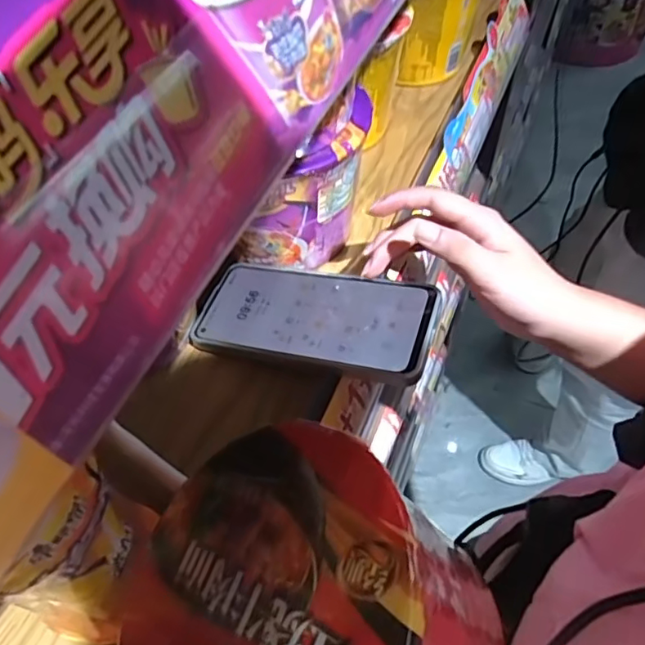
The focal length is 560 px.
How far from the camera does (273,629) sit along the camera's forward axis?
18.8 cm

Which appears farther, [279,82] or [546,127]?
[546,127]

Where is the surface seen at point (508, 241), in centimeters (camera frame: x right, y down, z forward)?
(11.2, -4.9, 33.8)

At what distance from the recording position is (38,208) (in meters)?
0.083

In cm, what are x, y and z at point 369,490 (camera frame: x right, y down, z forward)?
(1.6, 5.7, 19.1)

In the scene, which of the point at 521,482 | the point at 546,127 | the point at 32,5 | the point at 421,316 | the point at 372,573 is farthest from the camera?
the point at 546,127

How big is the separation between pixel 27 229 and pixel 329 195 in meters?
0.301

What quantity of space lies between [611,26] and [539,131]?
0.667m

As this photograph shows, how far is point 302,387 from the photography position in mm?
351

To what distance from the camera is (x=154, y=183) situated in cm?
10.0

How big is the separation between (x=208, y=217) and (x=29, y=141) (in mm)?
37

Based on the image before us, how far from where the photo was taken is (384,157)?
50.9cm

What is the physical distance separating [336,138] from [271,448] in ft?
0.697

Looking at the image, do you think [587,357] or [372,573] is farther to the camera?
[587,357]

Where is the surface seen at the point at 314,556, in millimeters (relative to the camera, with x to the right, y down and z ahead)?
(-3, 81, 193)

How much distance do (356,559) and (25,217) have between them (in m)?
0.147

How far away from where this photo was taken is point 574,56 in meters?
2.180

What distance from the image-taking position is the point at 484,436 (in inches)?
56.26

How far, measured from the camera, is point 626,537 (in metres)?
0.279

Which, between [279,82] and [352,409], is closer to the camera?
[279,82]

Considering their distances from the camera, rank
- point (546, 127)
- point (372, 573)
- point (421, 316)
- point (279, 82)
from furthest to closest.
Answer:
point (546, 127) → point (421, 316) → point (372, 573) → point (279, 82)

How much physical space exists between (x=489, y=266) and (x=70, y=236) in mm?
279

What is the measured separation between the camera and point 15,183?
0.080 m
